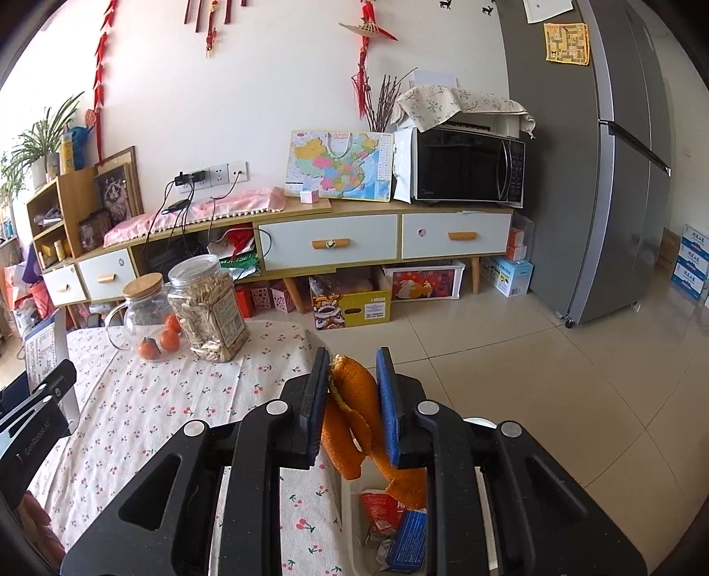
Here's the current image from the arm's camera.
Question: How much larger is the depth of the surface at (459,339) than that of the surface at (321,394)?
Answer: Relative to the surface at (321,394), the surface at (459,339) is further back by 81.0 centimeters.

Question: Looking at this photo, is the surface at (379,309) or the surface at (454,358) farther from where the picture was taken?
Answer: From the camera's viewpoint, the farther of the surface at (379,309) and the surface at (454,358) is the surface at (379,309).

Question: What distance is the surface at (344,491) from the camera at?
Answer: The camera is separated from the surface at (344,491) by 25.4 centimeters.

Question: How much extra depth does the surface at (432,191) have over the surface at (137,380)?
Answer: Relative to the camera, the surface at (432,191) is deeper than the surface at (137,380) by 50.0 centimeters.

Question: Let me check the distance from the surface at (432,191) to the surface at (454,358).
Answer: A straight line from the surface at (432,191) to the surface at (454,358) would be 54.6 centimeters long.

